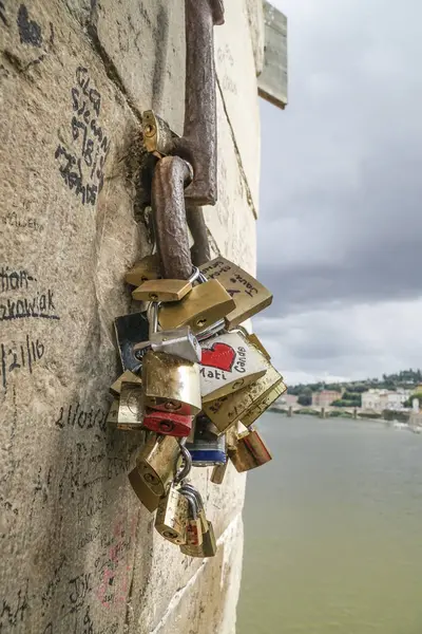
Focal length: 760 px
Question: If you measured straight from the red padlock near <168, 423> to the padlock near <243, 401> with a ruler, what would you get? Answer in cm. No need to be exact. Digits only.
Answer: 11

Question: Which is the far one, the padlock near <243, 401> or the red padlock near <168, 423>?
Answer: padlock

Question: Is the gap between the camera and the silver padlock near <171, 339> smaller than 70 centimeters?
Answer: yes

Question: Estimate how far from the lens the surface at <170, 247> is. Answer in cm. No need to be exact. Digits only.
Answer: 55

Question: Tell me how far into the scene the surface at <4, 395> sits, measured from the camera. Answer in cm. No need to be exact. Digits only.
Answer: 43

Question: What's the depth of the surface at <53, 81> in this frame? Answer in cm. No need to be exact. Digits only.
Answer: 47

